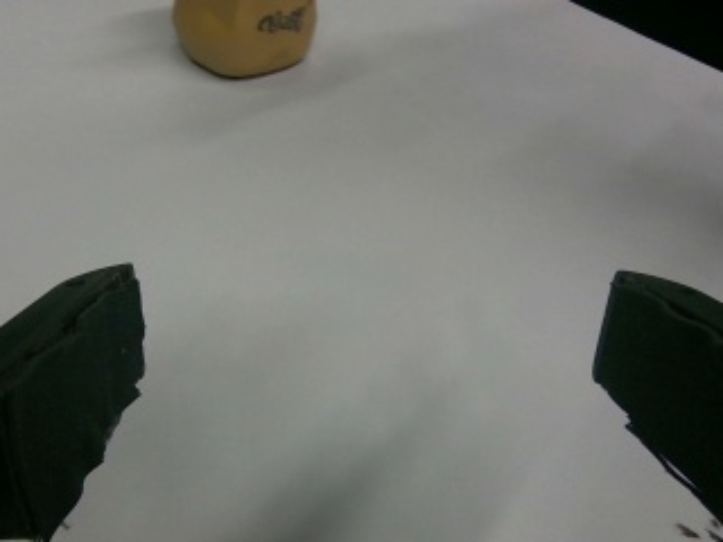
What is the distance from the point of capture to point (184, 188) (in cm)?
21.1

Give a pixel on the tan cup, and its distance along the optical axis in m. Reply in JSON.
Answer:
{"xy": [245, 35], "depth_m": 0.255}

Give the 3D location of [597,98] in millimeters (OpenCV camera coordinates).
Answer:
(171, -126, 369)

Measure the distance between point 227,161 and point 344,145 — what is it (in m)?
0.06

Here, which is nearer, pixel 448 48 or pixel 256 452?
pixel 256 452

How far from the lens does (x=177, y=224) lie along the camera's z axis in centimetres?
19.7

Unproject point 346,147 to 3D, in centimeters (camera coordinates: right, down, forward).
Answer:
(-0.8, -6.5, 25.8)

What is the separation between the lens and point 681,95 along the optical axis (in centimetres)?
40.5

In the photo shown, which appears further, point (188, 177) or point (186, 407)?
point (188, 177)

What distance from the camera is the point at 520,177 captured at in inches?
10.96

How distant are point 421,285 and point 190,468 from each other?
0.11 metres

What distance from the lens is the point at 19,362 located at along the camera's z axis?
0.190 ft

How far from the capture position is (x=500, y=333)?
0.20 metres

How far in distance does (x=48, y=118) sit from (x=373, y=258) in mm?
168

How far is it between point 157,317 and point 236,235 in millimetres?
50

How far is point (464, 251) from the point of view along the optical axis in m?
0.23

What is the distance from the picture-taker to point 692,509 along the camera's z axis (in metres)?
0.17

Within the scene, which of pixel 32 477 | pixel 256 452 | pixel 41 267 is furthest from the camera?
pixel 41 267
